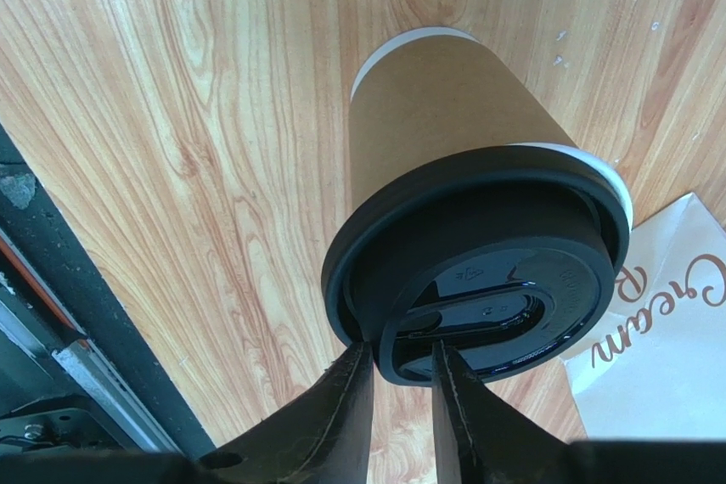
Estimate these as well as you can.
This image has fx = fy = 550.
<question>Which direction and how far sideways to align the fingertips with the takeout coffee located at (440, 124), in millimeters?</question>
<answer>10 millimeters to the right.</answer>
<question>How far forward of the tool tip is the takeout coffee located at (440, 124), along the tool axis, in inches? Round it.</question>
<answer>Around 2 inches.</answer>
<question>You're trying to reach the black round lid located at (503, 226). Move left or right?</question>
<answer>Right.</answer>
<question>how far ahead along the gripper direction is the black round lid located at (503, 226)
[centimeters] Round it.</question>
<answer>Around 1 centimeter.</answer>
